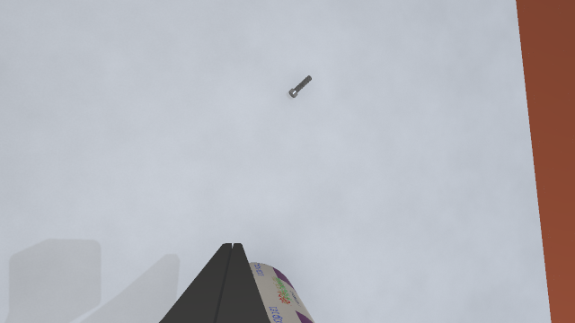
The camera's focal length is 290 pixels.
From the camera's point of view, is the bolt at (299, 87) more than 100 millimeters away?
yes
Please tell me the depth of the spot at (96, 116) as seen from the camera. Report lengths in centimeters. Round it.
18
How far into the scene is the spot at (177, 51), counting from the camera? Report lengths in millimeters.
194
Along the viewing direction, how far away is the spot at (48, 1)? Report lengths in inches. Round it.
7
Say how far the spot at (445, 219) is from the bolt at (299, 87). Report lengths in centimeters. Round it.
16
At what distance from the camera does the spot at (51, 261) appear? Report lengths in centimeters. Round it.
18
